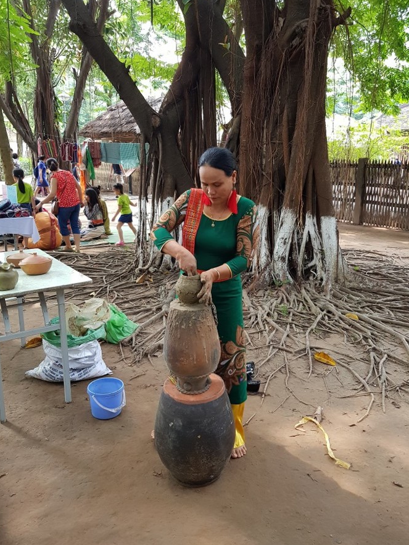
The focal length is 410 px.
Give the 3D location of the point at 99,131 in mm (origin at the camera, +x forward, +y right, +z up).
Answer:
(13976, -3618, 4830)

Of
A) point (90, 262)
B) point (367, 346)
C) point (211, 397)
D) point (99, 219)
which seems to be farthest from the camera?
point (99, 219)

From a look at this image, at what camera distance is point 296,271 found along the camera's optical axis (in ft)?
16.1

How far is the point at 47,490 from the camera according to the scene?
2.20 meters

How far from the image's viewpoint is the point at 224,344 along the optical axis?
89.7 inches

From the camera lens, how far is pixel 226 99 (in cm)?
672

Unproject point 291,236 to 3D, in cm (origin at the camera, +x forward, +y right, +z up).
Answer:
(483, 103, 43)

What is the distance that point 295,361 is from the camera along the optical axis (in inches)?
144

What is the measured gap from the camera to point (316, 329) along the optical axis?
414cm

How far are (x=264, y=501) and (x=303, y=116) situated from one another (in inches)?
147

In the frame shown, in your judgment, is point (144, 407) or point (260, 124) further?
point (260, 124)

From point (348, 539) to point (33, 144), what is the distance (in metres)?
11.5

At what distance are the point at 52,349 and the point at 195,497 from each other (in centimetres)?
168

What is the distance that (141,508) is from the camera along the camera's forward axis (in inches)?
81.1

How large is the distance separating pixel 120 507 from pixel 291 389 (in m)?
1.63

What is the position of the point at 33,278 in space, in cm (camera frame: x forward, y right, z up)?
(303, -126, -4)

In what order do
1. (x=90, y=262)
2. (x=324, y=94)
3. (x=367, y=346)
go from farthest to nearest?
(x=90, y=262), (x=324, y=94), (x=367, y=346)

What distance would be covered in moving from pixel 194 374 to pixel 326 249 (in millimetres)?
3396

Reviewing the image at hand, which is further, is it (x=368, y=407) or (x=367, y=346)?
(x=367, y=346)

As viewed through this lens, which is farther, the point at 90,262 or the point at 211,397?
the point at 90,262

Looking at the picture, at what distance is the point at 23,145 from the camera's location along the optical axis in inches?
1433

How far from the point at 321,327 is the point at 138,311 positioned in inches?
80.9

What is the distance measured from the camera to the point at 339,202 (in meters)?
11.5
